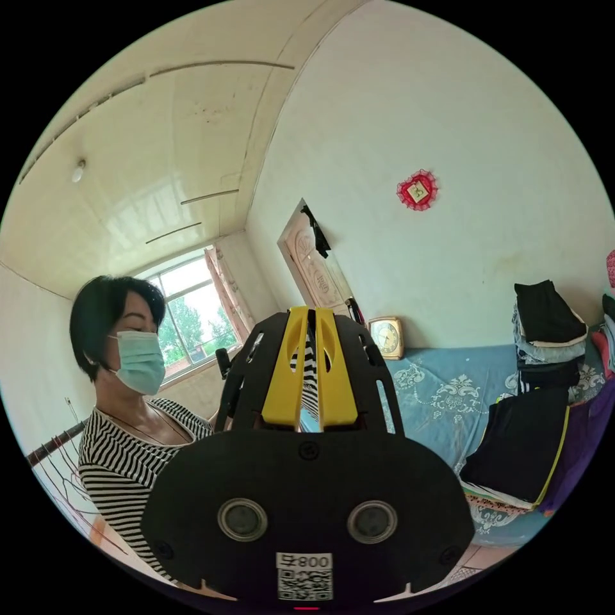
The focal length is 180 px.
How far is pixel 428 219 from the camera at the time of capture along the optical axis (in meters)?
0.994

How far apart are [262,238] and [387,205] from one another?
263.0 centimetres

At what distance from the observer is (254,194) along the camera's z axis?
2.773 meters

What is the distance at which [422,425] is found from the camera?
28.58 inches

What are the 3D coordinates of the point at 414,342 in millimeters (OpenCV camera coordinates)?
(957, 263, 1471)

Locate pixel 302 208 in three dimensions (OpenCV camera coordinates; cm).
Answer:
(-9.3, -131.0, 203.4)

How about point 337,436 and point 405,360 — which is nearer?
point 337,436

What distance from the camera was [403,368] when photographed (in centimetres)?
131.0

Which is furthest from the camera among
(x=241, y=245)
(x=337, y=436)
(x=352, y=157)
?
(x=241, y=245)

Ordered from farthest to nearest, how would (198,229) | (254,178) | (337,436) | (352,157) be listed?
1. (198,229)
2. (254,178)
3. (352,157)
4. (337,436)

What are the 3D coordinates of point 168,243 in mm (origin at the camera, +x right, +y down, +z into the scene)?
(-2799, -1371, 2745)

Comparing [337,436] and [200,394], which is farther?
[200,394]

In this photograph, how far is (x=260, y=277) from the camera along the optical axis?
3.832 metres

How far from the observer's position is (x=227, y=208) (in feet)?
9.099

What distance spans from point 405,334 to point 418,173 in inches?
52.48

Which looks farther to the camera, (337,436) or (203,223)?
(203,223)

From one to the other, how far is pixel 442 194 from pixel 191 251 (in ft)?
14.162

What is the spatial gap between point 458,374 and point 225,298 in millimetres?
3787

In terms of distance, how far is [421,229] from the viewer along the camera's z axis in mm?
1063

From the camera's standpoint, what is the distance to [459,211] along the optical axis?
2.619ft

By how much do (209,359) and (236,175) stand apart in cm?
340.9

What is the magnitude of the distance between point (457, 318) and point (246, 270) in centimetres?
376.4

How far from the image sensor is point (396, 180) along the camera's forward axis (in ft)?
3.363
